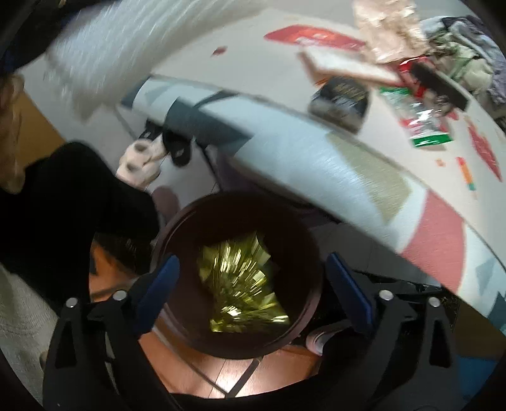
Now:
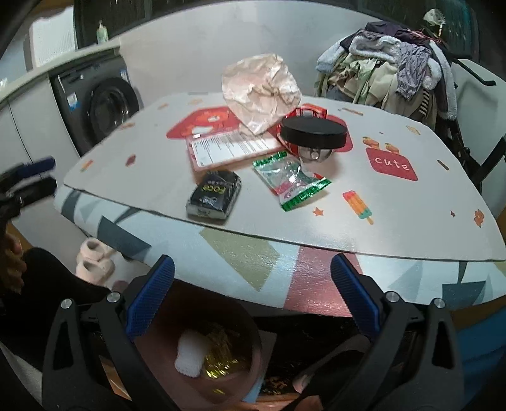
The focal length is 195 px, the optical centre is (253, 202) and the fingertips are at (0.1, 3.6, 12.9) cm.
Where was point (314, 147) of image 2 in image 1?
[442, 98]
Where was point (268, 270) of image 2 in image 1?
[398, 204]
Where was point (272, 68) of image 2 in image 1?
[404, 9]
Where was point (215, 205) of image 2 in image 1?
[353, 110]
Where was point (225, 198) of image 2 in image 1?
[361, 107]
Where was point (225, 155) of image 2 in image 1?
[349, 67]
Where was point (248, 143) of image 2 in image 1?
[369, 67]
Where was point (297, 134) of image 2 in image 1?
[430, 78]
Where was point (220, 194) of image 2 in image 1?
[358, 100]
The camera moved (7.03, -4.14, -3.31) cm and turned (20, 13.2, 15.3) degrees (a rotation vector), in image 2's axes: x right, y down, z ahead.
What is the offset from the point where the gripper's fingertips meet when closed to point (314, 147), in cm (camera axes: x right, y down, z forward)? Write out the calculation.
In image 1: (442, 98)
Lens distortion: too large to triangulate
Depth ~ 21.6 cm
Right of the camera ~ 7.2 cm
Down from the camera ~ -6.5 cm
From the fingertips = (right, down, depth) - fingertips = (7.2, -6.5, 21.6) - (0.1, 3.6, 12.9) = (7.1, -10.1, 8.7) cm
Is that point where the fingertips would close? no
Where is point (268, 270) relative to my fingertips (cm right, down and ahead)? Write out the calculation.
In image 1: (398, 204)
Lens distortion: too large to triangulate
Depth ~ 17.1 cm
Right of the camera ~ 1.4 cm
Down from the camera ~ 6.2 cm
From the fingertips = (right, down, depth) - fingertips = (1.4, 6.2, 17.1) - (0.1, 3.6, 12.9) = (1.3, 2.6, 4.2) cm
Is that point where the fingertips would close? no
